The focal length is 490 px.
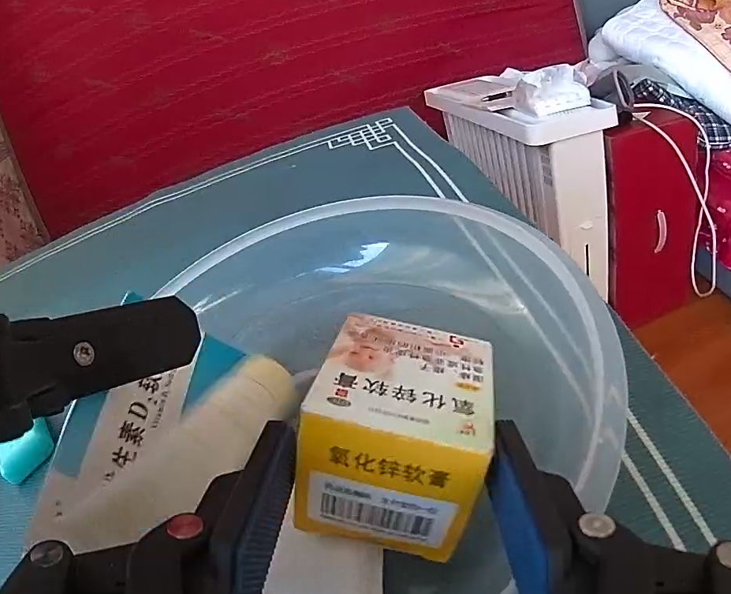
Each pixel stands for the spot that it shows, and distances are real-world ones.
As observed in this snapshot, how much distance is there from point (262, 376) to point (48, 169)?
4.332 feet

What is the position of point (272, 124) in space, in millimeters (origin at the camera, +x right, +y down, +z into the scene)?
(-246, -452, 1203)

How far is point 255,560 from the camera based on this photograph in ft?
0.26

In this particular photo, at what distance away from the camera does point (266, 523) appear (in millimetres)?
88

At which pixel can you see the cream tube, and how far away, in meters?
(239, 401), 0.160 meters

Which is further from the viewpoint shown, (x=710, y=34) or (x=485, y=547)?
(x=710, y=34)

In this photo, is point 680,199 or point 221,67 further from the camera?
point 221,67

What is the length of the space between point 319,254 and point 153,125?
1.12 meters

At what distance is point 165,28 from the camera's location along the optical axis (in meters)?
1.03

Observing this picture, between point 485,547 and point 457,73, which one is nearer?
point 485,547

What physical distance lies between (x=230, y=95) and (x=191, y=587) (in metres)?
1.26

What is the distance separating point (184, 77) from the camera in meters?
1.10

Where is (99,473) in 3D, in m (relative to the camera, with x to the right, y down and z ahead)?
(-0.084, 0.054, 0.129)

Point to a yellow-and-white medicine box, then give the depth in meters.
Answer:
(397, 441), 0.103 meters

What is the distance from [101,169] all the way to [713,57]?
5.436ft

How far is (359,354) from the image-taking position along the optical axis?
0.414 feet

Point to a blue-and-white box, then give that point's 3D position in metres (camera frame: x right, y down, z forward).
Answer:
(136, 433), at (-0.078, 0.045, 0.147)

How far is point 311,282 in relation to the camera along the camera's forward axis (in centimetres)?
24.7

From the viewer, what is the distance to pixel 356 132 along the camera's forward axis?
1.675 feet

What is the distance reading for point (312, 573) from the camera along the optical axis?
4.44 inches

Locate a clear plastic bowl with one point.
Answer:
[602,323]
